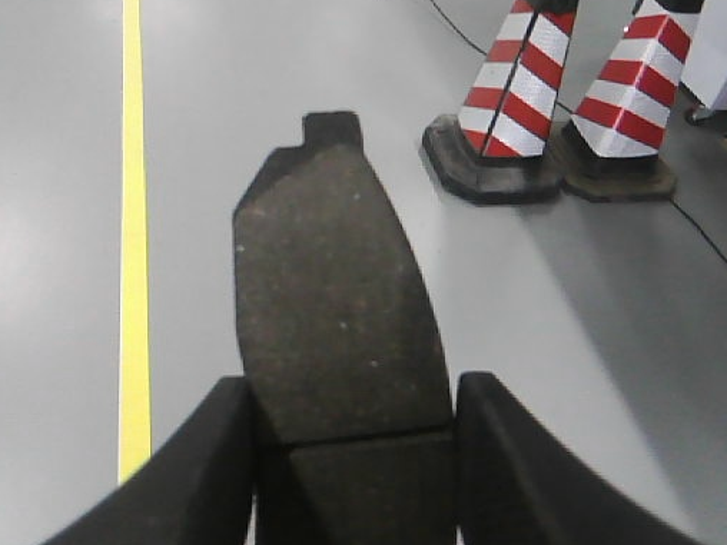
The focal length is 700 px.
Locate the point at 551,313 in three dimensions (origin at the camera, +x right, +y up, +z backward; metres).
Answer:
(0.449, -0.099, -1.698)

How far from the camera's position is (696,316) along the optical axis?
1780 mm

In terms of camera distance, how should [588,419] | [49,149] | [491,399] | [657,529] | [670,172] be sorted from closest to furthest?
[657,529], [491,399], [588,419], [49,149], [670,172]

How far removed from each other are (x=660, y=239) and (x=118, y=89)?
5.267 feet

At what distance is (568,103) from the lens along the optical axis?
2.43 meters

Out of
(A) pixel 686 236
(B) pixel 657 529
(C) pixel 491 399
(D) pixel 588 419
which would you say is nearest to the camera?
(B) pixel 657 529

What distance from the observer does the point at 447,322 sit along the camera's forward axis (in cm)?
160.9

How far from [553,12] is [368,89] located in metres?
0.72

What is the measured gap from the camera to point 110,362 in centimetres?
139.6

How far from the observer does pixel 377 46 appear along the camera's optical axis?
248.8cm

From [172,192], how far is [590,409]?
1.11 metres

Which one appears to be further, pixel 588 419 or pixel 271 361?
pixel 588 419

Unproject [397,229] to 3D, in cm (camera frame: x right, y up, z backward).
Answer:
(0.6, 0.8, -12.7)

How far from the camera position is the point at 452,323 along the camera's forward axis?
63.73 inches

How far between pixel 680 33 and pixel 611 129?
29.8 cm

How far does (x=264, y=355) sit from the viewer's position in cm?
12.7

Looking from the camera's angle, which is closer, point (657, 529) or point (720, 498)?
point (657, 529)

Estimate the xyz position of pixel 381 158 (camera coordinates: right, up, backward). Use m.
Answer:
(0.052, 0.329, -2.015)

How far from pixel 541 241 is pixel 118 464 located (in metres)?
1.18

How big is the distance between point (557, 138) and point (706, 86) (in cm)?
59.4

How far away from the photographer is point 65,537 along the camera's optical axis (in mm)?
79

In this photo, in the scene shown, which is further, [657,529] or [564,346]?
[564,346]

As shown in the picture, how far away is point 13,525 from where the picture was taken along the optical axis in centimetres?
115.7
